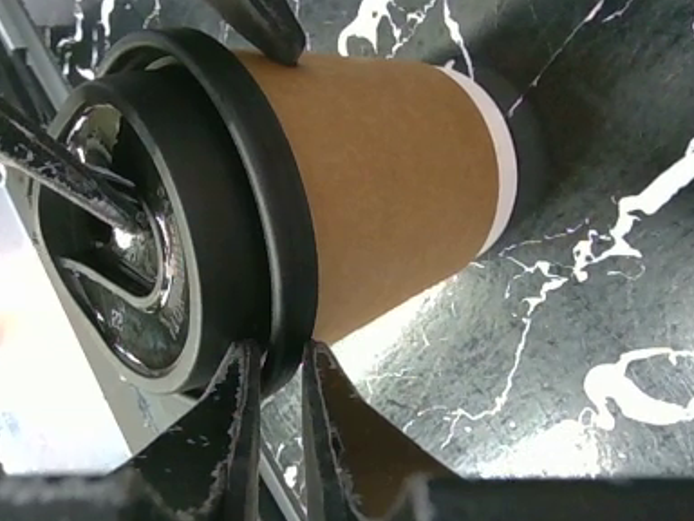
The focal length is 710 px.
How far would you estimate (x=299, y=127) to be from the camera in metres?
0.140

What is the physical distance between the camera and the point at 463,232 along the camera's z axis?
18.0 centimetres

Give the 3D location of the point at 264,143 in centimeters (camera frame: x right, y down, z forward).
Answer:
(-1.5, -2.2, 13.1)

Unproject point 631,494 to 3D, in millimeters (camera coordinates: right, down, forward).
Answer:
(14, 11, 35)

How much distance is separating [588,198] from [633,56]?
0.117 feet

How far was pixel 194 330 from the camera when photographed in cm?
13.5

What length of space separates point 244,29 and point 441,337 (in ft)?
0.411

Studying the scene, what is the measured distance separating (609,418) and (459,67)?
105 millimetres

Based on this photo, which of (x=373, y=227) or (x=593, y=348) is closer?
(x=373, y=227)

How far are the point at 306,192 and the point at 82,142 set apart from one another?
0.191ft

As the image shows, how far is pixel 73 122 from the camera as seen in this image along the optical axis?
0.158 meters

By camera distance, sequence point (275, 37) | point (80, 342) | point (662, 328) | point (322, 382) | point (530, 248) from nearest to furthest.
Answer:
point (322, 382)
point (275, 37)
point (662, 328)
point (530, 248)
point (80, 342)

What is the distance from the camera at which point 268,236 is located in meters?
0.130

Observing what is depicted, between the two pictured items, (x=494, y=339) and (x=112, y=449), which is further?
(x=112, y=449)

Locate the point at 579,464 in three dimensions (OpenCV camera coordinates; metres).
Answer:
(0.066, 0.058, 0.206)

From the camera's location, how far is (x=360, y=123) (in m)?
0.152

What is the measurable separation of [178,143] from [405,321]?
0.436ft

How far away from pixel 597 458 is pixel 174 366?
0.405 feet

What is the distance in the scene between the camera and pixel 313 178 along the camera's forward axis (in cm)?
13.9

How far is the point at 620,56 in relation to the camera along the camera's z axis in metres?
0.170

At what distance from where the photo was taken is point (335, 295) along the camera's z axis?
0.148 metres

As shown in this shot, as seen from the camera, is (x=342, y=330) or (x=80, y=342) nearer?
(x=342, y=330)

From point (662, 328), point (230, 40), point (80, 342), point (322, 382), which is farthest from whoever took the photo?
point (80, 342)
